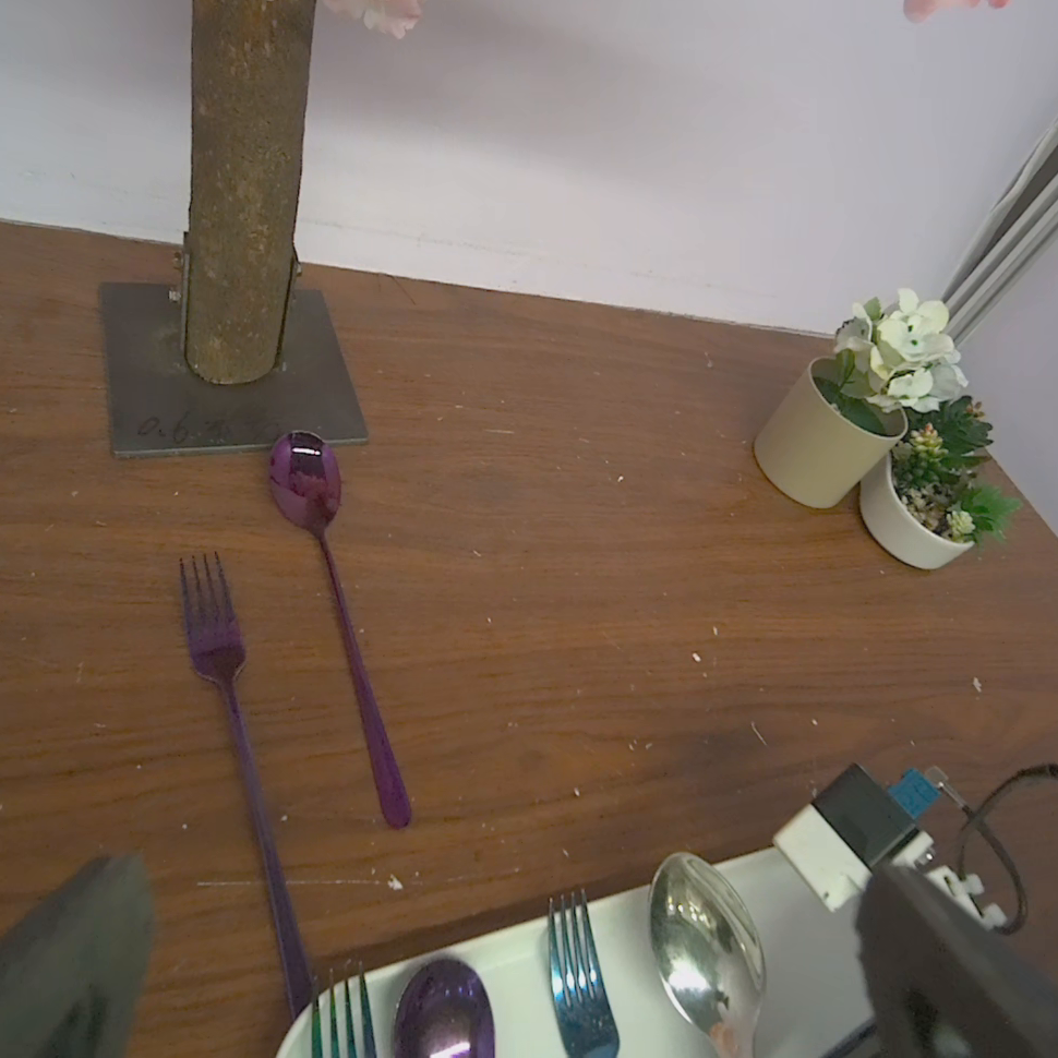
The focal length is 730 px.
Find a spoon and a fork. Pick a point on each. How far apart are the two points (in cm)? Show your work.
Spoon: at (702, 933), depth ≈ 32.3 cm
Fork: at (207, 601), depth ≈ 38.2 cm
Gap across the image ≈ 27.1 cm
Depth gap = 38.2 - 32.3 = 5.9 cm
Distance = √(gap across the image² + depth gap²) = √(27.1² + 5.9²) = 27.7 cm
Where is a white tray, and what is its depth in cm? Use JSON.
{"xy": [818, 1006], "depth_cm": 35.4}
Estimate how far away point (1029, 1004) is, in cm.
6.8
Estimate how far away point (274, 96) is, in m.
0.334
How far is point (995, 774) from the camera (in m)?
0.497
